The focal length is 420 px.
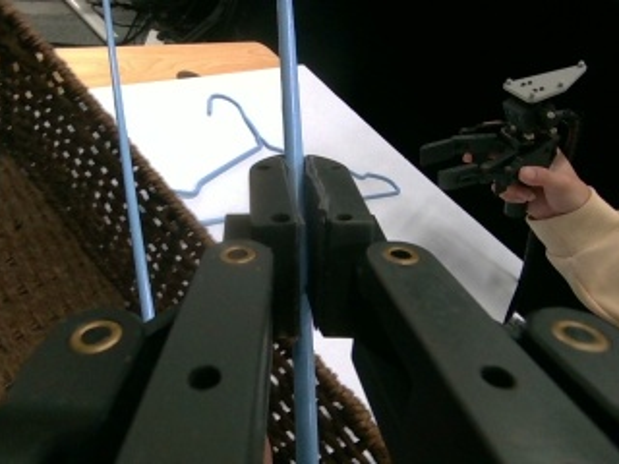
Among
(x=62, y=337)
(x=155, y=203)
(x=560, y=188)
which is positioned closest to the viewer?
(x=62, y=337)

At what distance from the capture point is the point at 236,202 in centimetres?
43.3

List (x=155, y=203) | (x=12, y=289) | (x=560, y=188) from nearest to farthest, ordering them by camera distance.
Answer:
(x=155, y=203) < (x=12, y=289) < (x=560, y=188)

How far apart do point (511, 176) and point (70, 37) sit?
1767mm

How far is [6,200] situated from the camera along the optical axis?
294mm

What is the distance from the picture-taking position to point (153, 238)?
248mm

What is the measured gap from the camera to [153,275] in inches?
10.30

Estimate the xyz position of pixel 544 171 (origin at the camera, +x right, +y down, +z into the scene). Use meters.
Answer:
(0.251, -0.066, 0.474)

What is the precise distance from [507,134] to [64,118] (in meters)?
0.449

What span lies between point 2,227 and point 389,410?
312 mm

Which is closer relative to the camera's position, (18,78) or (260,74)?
(18,78)

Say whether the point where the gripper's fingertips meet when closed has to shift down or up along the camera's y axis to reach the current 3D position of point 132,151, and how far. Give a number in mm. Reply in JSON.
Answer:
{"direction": "up", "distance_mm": 42}

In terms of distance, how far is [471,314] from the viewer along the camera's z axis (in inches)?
2.64

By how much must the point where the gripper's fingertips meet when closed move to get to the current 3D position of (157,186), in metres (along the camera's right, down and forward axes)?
(-0.080, -0.021, 0.122)

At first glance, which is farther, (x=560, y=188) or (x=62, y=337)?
(x=560, y=188)

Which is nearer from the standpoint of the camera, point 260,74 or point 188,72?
point 188,72

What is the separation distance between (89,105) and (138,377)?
0.236 meters

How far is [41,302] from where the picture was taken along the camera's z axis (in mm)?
263

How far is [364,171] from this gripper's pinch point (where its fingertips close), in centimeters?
52.5

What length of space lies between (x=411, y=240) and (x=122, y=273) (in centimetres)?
38.3

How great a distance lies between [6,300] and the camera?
0.253 metres

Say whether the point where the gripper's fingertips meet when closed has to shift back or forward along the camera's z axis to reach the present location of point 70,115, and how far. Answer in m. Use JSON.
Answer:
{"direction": "forward", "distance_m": 0.149}

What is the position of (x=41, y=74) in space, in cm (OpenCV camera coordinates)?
(-17.7, -10.4, 26.0)

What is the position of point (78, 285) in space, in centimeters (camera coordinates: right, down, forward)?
(-16.5, 3.8, 28.4)

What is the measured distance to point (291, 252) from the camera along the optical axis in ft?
0.294

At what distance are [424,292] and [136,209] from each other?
0.698 feet

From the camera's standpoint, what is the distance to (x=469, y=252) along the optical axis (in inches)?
24.33
